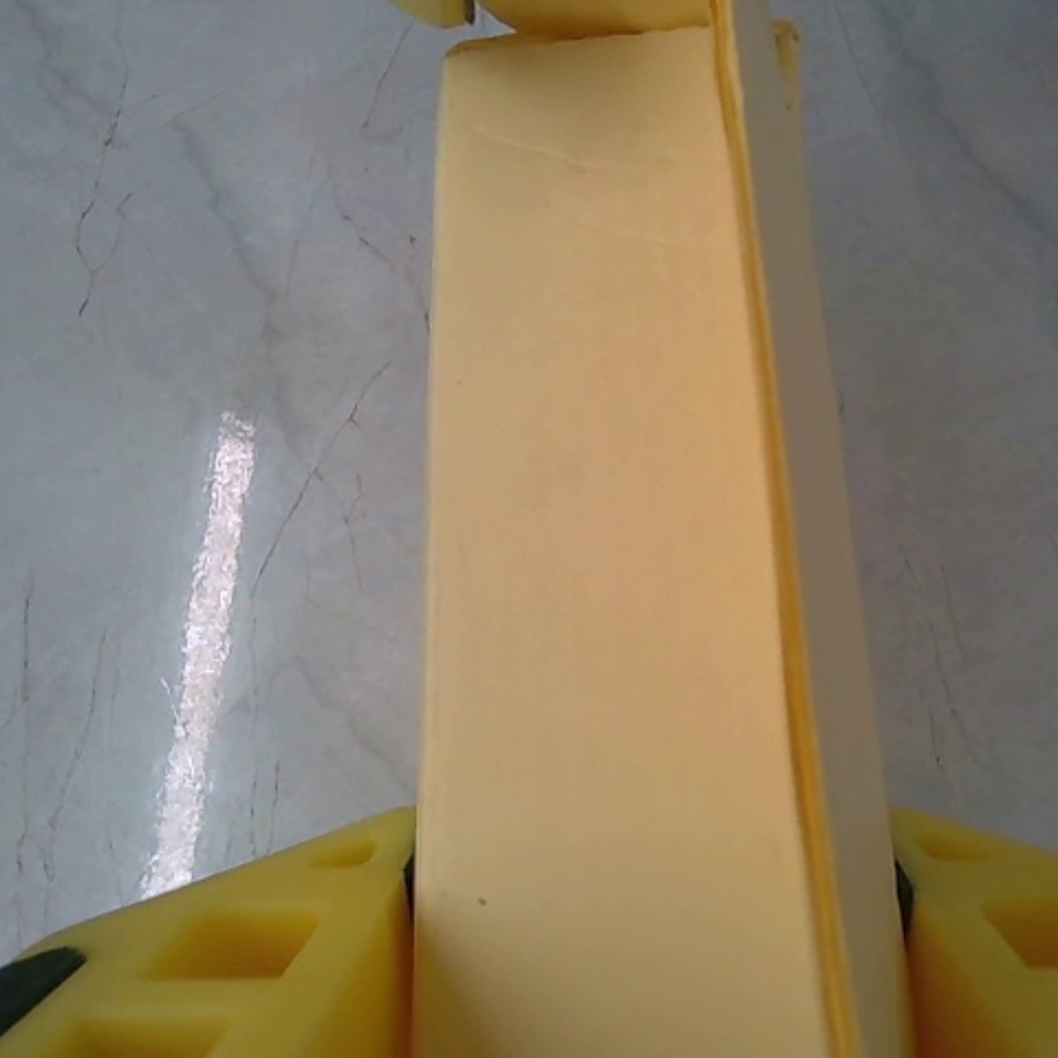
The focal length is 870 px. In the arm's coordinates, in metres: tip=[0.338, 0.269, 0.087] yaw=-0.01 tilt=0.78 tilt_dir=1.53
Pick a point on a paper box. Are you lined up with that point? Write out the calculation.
Paper box: pixel (605, 554)
Where the gripper would land if lowered straight down: (649, 858)
Offset right in the picture ≈ -0.004 m
Offset up in the picture ≈ 0.026 m
Picture right, in the arm's axes = (cos(yaw), sin(yaw)) = (cos(-0.01), sin(-0.01)) = (1.000, -0.010)
Picture up, in the arm's axes = (-sin(yaw), cos(yaw)) = (0.010, 1.000)
Move = offset right × picture right + offset up × picture up = -0.004 × (1.000, -0.010) + 0.026 × (0.010, 1.000) = (-0.004, 0.026) m
Target = tip + move = (0.338, 0.269) + (-0.004, 0.026) = (0.334, 0.295) m
Distance to move = √((-0.004)² + 0.026²) = 0.026 m
Lined up (within 0.02 m)? 0.026 ≥ 0.02, so no
